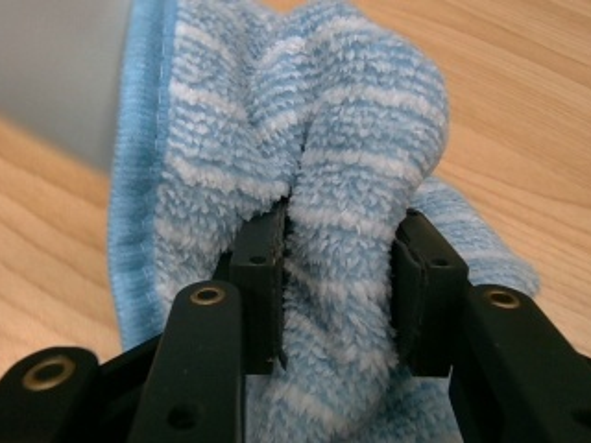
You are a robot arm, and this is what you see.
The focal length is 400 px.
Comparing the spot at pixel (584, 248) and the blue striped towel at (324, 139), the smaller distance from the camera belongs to the blue striped towel at (324, 139).
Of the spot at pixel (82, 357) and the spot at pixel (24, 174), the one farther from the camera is the spot at pixel (24, 174).
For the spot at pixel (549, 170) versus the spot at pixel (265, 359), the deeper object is the spot at pixel (549, 170).
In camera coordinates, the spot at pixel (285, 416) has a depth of 81 millimetres.
